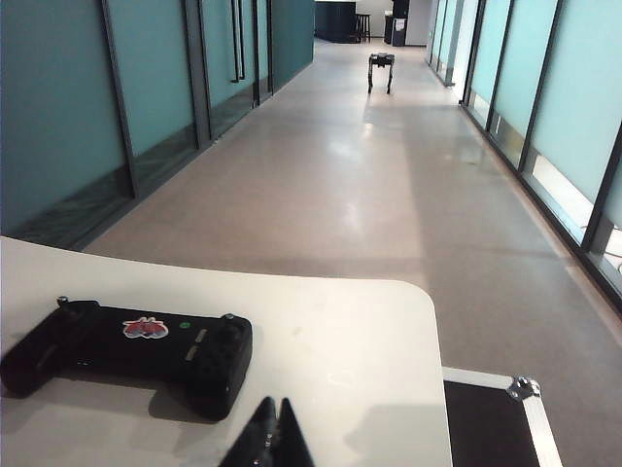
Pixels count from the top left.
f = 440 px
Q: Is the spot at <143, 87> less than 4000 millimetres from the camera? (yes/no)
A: yes
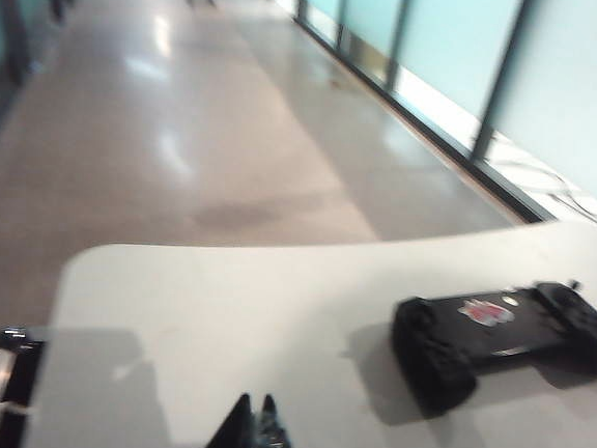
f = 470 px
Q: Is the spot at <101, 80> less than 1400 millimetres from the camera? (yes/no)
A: no
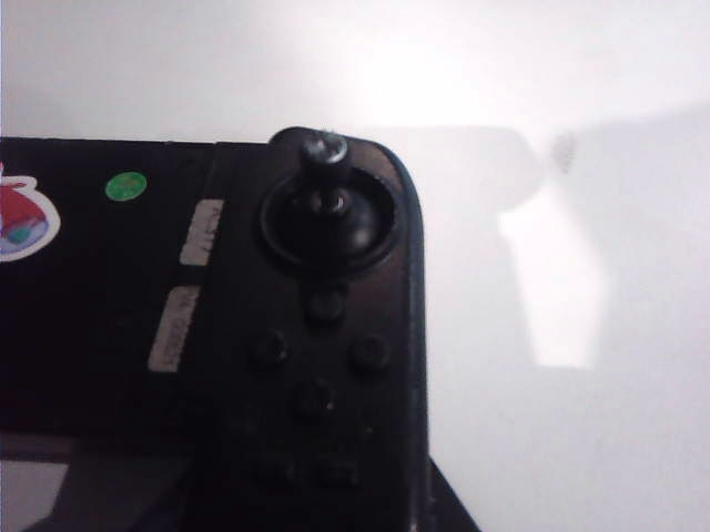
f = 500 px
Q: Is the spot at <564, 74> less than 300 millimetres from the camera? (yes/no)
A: yes
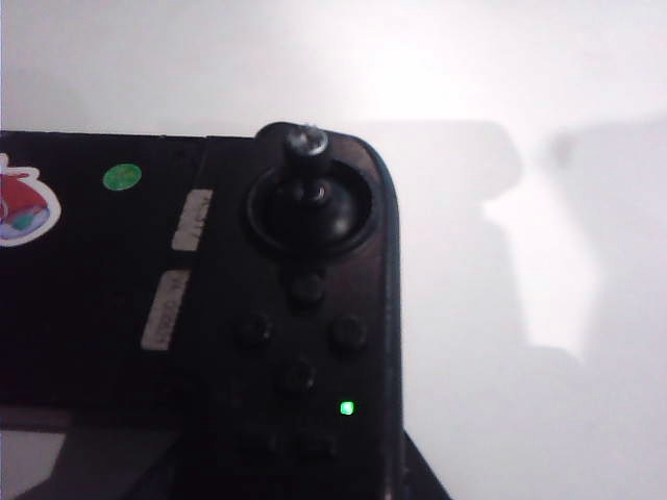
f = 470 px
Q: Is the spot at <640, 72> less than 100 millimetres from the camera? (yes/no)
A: no
